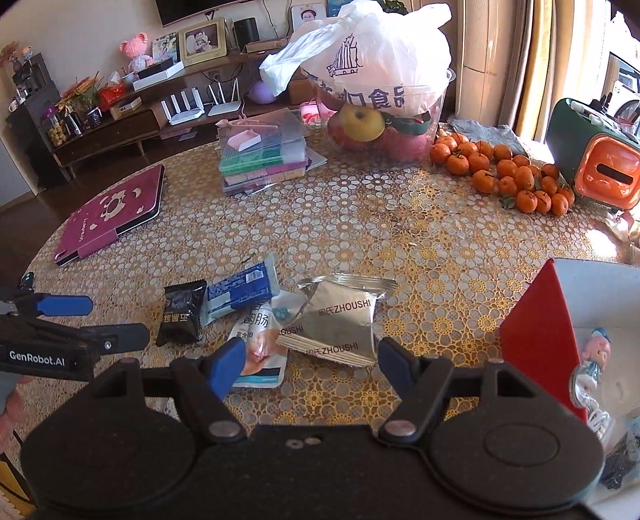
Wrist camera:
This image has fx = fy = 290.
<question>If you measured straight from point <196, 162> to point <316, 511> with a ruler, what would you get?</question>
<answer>roughly 23.6 inches</answer>
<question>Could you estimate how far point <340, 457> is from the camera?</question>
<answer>roughly 2.0 inches</answer>
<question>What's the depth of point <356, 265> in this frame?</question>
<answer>roughly 12.9 inches</answer>
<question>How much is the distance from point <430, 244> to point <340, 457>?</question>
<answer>roughly 12.6 inches</answer>
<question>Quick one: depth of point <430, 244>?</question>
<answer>roughly 13.0 inches</answer>
